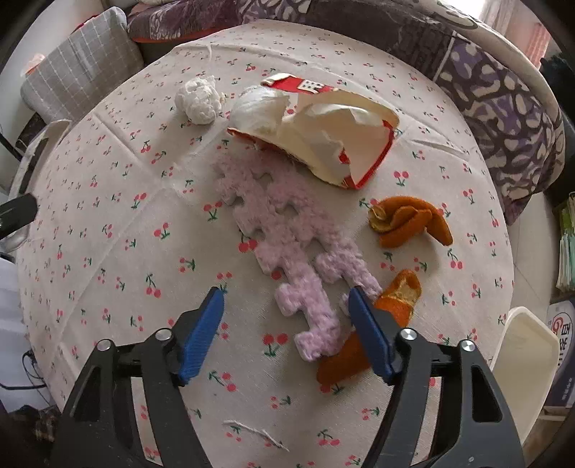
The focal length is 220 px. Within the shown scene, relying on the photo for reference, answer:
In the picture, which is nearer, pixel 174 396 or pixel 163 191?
pixel 174 396

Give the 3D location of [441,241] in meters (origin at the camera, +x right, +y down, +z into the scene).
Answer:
(0.105, 0.004, 0.125)

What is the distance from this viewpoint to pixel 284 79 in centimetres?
11.2

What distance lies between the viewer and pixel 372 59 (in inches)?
8.70

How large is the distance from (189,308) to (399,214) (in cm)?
14.4

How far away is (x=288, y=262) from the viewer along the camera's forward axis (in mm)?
130

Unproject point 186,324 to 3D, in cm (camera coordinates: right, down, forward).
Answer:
(-4.0, 3.5, 7.7)

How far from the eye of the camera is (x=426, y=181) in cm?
15.4

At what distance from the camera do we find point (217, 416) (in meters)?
0.101

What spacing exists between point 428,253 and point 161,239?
192 mm

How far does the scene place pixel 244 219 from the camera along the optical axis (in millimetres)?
144

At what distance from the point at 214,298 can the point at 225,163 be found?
105 millimetres

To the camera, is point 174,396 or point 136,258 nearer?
point 174,396

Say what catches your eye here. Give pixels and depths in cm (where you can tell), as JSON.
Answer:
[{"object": "pink foam strip", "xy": [288, 245], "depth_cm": 13.7}, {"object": "bin", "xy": [525, 364]}]

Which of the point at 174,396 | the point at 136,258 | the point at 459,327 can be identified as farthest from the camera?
the point at 136,258

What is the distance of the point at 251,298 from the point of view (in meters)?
0.129

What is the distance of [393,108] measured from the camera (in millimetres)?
181

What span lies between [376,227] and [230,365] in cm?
12.6
